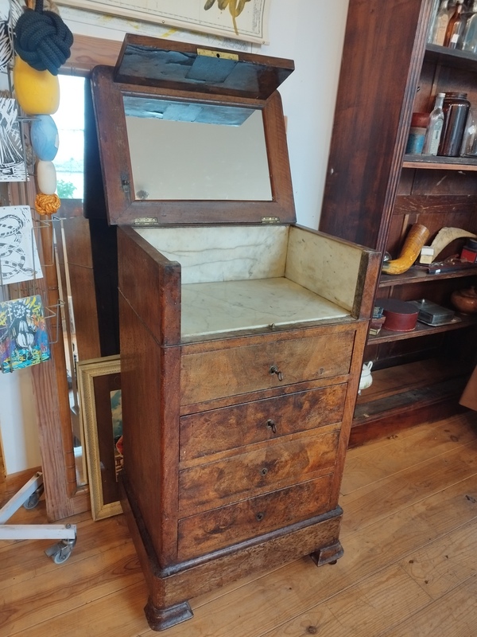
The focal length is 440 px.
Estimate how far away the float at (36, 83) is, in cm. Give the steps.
Edge pixels: (26, 62), (26, 114)
Real size ~ 10.5 cm
Size in the image = 114 - 62 = 52 px
Depth = focal length * real size / size in the image = 440 * 10.5 / 52 = 88.8 cm
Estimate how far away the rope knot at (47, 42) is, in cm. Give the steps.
Edge pixels: (18, 17), (65, 62)
Real size ~ 12.9 cm
Size in the image = sqrt((65 - 18)**2 + (62 - 17)**2) = 65 px
Depth = focal length * real size / size in the image = 440 * 12.9 / 65 = 87.3 cm
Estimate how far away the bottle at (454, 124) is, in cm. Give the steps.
Edge pixels: (457, 92), (451, 156)
Real size ~ 25.2 cm
Size in the image = sqrt((457 - 451)**2 + (156 - 92)**2) = 64 px
Depth = focal length * real size / size in the image = 440 * 25.2 / 64 = 173.2 cm
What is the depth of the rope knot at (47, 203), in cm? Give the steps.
Edge pixels: (34, 204), (60, 204)
Real size ~ 5.8 cm
Size in the image = 60 - 34 = 26 px
Depth = focal length * real size / size in the image = 440 * 5.8 / 26 = 98.2 cm
